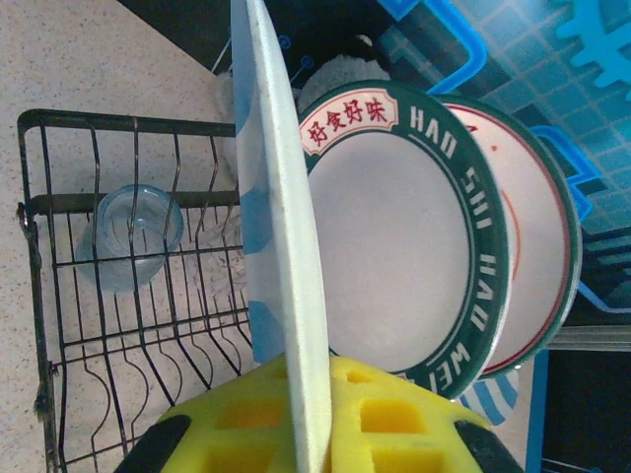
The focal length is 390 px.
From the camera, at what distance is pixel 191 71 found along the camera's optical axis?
0.532 metres

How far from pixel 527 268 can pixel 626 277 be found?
560mm

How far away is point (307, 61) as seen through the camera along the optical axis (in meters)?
0.484

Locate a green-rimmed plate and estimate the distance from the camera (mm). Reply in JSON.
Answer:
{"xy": [393, 228], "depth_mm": 224}

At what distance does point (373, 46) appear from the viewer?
1.398 feet

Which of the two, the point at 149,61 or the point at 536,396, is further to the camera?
the point at 536,396

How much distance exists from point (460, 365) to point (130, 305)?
1.221 feet

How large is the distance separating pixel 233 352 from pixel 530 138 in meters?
0.381

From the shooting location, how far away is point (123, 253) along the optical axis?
297 millimetres

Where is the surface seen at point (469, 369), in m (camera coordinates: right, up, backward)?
(0.069, -0.060, -0.172)

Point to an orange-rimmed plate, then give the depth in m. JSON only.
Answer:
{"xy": [537, 267], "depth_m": 0.222}

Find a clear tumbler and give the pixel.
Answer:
[128,236]

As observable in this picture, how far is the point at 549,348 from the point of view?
2.841 feet

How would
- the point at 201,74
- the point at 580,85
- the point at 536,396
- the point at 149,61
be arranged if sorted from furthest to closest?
the point at 536,396
the point at 201,74
the point at 149,61
the point at 580,85

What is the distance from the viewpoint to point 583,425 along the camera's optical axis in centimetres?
75.0

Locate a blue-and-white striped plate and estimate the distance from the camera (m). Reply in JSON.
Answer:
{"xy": [276, 217], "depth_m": 0.060}

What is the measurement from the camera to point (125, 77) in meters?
0.480

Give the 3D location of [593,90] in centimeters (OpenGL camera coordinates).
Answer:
(29.0, 15.2, -39.6)

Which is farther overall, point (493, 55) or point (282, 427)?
point (493, 55)

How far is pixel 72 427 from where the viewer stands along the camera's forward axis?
1.237ft

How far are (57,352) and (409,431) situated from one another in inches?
16.85
